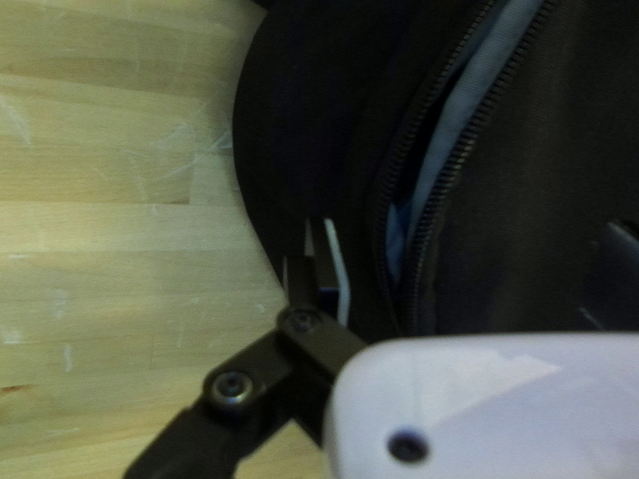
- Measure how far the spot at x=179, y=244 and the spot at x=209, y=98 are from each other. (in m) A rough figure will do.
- 0.08m
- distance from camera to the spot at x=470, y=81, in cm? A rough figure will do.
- 14cm
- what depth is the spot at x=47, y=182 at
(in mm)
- 203mm
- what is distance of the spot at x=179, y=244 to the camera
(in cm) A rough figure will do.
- 25cm
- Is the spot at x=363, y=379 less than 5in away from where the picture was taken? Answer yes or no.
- Yes
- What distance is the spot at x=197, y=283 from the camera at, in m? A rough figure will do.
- 0.27m
